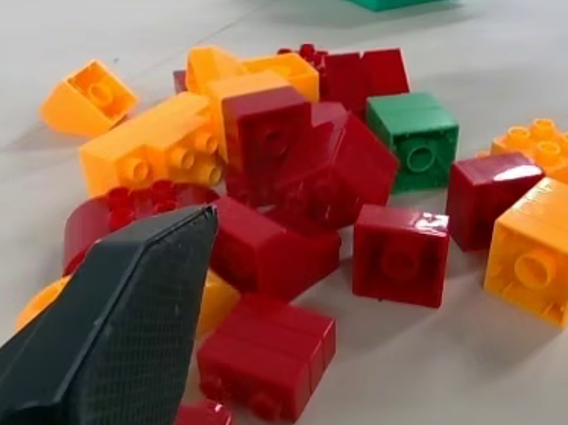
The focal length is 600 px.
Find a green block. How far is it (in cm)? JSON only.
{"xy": [418, 129], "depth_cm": 24.1}
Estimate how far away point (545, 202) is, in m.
0.195
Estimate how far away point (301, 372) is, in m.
0.152
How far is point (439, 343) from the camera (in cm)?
18.3
